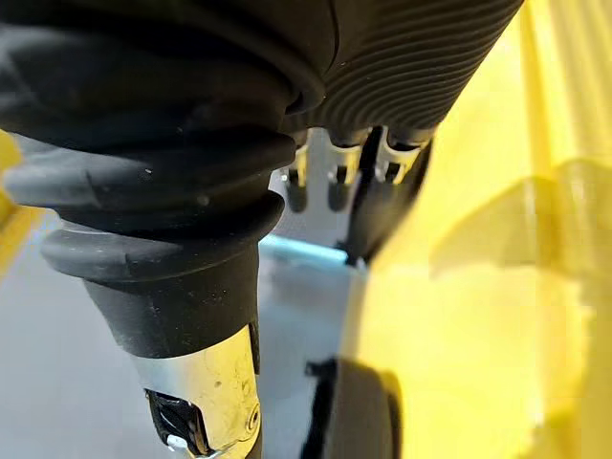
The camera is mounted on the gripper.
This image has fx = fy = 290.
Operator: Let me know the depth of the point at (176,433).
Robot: about 96 millimetres
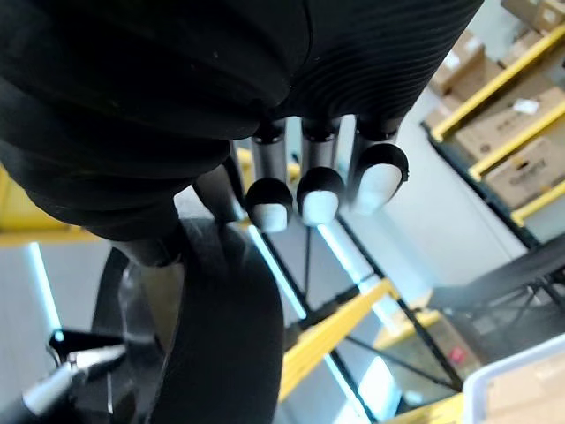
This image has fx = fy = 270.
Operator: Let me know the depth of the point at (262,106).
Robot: about 65 millimetres
